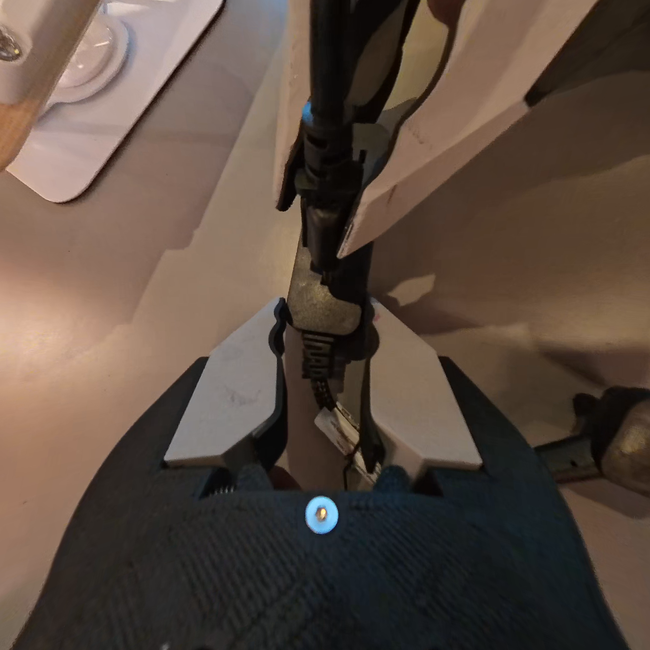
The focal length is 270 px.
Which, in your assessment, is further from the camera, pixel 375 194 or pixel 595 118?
pixel 595 118

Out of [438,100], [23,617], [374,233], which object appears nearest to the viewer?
[438,100]

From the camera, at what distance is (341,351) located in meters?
0.15

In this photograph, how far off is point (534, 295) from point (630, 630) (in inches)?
5.62

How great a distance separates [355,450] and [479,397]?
0.07 metres

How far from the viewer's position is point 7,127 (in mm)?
122

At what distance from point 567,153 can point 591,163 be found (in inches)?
0.51

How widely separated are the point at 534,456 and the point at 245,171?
211mm

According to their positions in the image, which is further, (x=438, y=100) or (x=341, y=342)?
(x=341, y=342)

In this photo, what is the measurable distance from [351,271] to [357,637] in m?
0.11

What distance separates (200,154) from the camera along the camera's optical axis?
0.20 m

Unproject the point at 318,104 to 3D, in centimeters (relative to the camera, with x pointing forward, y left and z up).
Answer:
(6.8, 0.2, 5.5)

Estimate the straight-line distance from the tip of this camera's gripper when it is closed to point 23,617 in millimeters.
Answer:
256

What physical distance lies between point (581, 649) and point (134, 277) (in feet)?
0.78

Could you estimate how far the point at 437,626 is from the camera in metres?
0.04

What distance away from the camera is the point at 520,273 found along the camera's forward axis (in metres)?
0.14

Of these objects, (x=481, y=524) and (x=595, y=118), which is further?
(x=595, y=118)

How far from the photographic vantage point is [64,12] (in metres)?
0.12

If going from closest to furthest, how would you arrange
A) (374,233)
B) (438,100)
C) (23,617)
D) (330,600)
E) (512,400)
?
(330,600), (438,100), (374,233), (512,400), (23,617)

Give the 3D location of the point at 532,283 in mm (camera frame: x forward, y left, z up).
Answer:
(141, -107, 21)

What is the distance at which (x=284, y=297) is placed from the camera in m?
0.17

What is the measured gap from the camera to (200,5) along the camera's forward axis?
22.0 centimetres

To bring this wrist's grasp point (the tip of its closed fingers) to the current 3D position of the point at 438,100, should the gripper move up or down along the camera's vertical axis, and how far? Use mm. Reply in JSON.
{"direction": "up", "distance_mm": 43}

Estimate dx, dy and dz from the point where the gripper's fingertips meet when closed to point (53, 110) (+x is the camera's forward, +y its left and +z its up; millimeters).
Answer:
(79, 230, 168)

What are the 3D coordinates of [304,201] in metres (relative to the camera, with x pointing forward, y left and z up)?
(0.095, 0.007, 0.043)

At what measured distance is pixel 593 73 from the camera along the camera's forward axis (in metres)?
0.15

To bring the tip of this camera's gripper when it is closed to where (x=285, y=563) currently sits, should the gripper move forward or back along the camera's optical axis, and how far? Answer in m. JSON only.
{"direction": "back", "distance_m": 0.109}
